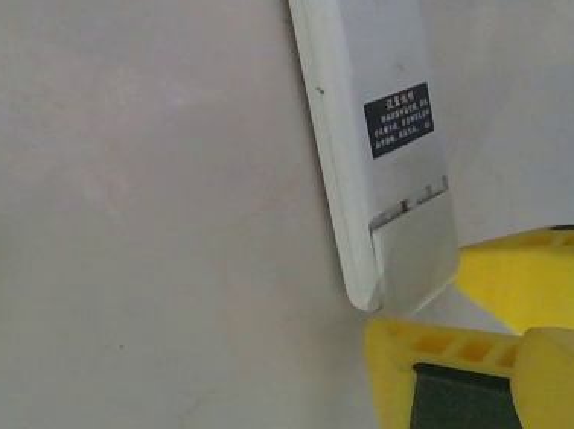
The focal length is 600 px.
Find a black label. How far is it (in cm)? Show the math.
Pixel: (401, 119)
Edge pixels: (390, 96), (408, 142)
Size in pixels = sqrt((408 - 390)^2 + (142 - 96)^2) = 49 px
Real size ≈ 1.7 cm
Depth = focal length * real size / size in pixels = 600 * 1.7 / 49 = 20.8 cm
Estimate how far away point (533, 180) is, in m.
0.296
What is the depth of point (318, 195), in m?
0.193
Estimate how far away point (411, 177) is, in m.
0.195
